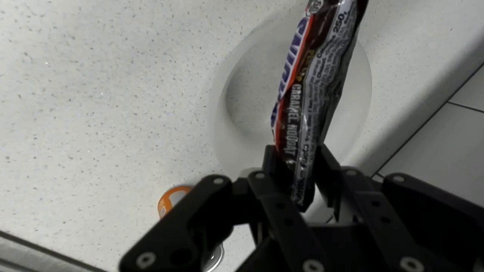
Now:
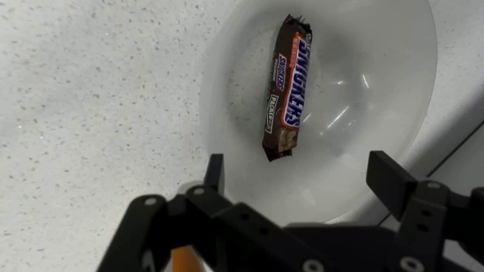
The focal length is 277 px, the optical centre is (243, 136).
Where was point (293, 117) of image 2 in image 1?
moved
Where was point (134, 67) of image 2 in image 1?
[159, 92]
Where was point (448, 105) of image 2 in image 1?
[405, 98]
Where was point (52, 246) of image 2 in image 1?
[108, 217]
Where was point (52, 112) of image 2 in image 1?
[107, 127]
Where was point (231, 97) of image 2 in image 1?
[227, 107]
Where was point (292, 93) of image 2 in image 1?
moved
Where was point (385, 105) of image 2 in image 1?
[347, 105]
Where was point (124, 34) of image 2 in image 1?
[152, 71]
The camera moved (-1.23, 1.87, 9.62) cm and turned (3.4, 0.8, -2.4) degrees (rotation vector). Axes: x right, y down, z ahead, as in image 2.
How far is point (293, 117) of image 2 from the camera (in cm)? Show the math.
In image 1: it moved, so can't triangulate
Depth by eye ≈ 25.3 cm
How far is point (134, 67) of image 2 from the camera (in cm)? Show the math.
In image 1: (159, 92)
Lens distortion: small
Without the rotation = (159, 92) rotated by (-3.4, -0.8, 2.4) degrees = (157, 105)
Parallax in y = 105 − 67 = 38 px
Pixels from centre = 105 − 136 = -31 px
Depth = (focal length × move down − pixels from centre × move ahead) ÷ parallax = (277 × 1.87 − (-31) × 9.62) ÷ 38 = (517.99 − (-298.22)) ÷ 38 = 816.21 ÷ 38 = 21.5 cm
